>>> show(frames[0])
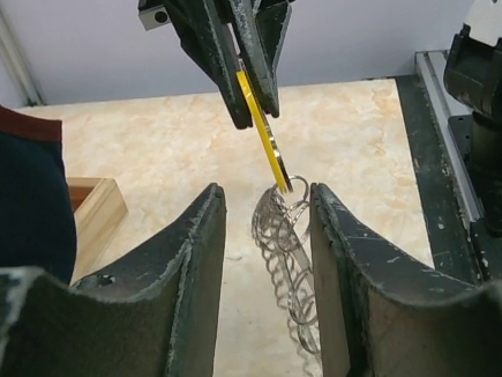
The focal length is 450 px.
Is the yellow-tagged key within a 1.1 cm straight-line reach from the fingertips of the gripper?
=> No
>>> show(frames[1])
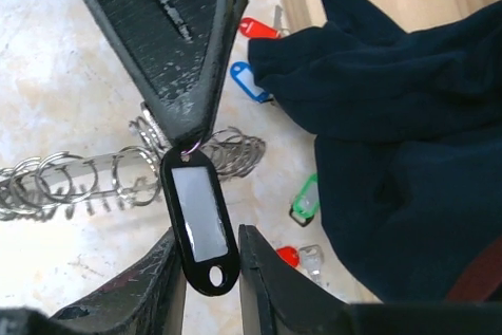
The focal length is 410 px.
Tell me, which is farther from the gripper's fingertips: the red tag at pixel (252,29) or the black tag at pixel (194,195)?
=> The red tag
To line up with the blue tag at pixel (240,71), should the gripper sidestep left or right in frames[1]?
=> Right
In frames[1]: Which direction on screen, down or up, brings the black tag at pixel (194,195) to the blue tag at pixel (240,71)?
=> Up
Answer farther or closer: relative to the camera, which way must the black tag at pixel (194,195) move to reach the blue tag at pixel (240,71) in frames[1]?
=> Farther
